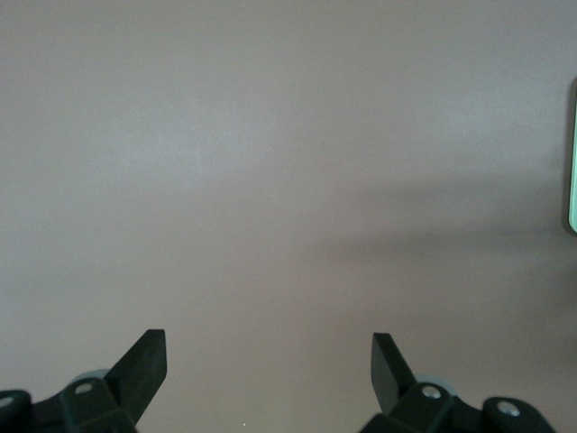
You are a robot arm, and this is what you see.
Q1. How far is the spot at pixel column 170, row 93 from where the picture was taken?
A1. 566 mm

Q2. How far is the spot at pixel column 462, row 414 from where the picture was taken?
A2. 101 mm

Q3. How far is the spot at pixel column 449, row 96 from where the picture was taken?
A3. 551 mm

